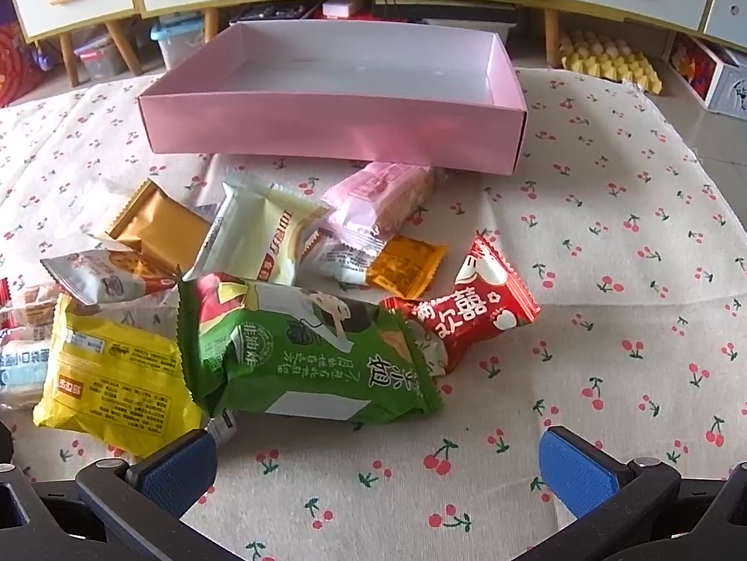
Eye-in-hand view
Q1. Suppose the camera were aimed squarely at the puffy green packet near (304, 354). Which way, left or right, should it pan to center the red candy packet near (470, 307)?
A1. right

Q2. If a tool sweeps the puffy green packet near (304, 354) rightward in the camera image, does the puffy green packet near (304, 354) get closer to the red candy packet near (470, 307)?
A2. yes

